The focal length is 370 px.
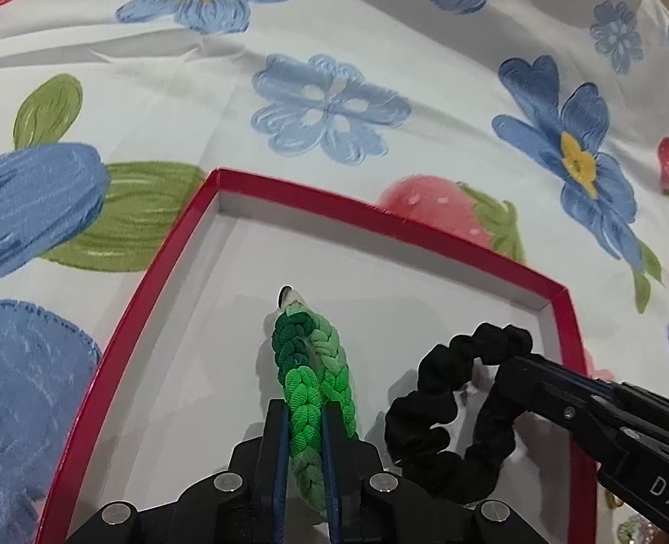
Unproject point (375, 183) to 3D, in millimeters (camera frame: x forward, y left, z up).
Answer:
(221, -25, 55)

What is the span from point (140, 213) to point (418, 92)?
231 mm

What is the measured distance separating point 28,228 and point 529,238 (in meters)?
0.295

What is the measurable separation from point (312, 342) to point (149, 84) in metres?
0.200

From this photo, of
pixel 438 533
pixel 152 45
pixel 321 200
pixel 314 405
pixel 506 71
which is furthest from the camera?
pixel 506 71

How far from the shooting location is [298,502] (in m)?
0.112

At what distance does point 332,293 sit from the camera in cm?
17.1

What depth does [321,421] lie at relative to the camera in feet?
0.347

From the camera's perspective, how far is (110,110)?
178mm

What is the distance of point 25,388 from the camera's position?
0.307 feet

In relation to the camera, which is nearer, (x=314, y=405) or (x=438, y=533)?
(x=438, y=533)

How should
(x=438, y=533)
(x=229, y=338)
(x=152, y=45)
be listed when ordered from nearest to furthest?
1. (x=438, y=533)
2. (x=229, y=338)
3. (x=152, y=45)

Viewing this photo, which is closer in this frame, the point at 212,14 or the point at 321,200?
the point at 321,200

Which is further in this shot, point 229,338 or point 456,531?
point 229,338

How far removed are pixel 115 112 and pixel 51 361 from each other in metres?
0.154

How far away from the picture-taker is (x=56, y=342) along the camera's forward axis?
108mm

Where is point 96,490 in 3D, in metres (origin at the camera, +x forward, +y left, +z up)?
(0.089, 0.081, -0.072)

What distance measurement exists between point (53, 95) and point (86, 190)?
103 millimetres

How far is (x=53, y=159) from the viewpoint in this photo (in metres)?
0.148

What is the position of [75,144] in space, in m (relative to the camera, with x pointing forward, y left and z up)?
(0.158, 0.140, 0.077)

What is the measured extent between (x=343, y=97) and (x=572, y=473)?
27.1 cm

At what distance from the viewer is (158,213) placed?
15.9cm

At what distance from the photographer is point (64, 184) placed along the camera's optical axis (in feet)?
0.471
